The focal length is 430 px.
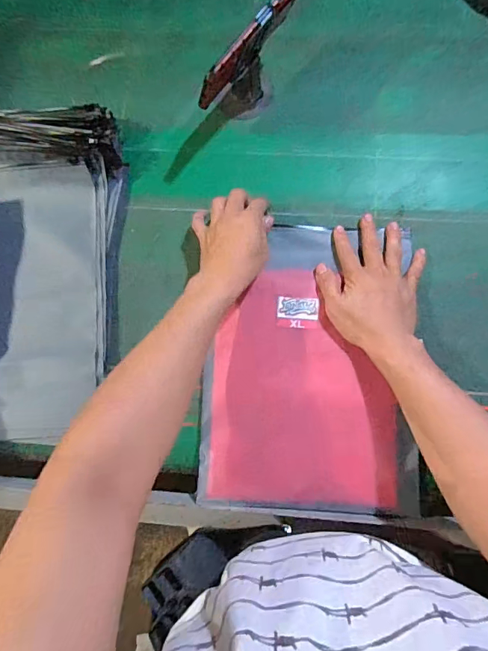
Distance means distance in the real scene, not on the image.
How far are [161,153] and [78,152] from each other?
106 mm

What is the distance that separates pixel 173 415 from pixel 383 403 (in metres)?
0.250

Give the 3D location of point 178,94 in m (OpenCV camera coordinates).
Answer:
(-0.092, -0.322, 0.588)

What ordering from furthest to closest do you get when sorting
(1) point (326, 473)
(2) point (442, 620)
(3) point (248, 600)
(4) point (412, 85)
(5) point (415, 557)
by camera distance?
(4) point (412, 85) > (1) point (326, 473) > (5) point (415, 557) > (3) point (248, 600) > (2) point (442, 620)

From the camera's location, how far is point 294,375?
517 mm

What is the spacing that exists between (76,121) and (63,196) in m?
0.100

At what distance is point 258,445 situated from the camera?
0.508 meters

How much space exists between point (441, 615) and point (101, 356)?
422 mm

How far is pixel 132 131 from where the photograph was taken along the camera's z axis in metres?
0.573

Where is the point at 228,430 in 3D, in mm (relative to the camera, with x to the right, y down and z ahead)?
(-19, 124, 507)

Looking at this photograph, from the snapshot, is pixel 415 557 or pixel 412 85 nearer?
pixel 415 557

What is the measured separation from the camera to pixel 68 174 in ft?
1.782

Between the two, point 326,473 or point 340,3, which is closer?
point 326,473

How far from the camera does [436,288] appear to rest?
1.745 ft

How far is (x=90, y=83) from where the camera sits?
0.593 m

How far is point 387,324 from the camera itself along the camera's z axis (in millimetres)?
471

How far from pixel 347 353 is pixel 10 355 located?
42.0 cm

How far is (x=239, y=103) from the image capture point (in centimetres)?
57.7

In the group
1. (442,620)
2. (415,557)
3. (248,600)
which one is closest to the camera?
(442,620)

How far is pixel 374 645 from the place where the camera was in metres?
0.282

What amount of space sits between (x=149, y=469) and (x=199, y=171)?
39.7 centimetres

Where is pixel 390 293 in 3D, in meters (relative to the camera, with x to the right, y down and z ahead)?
(0.168, -0.037, 0.488)

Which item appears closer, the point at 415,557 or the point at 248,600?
the point at 248,600
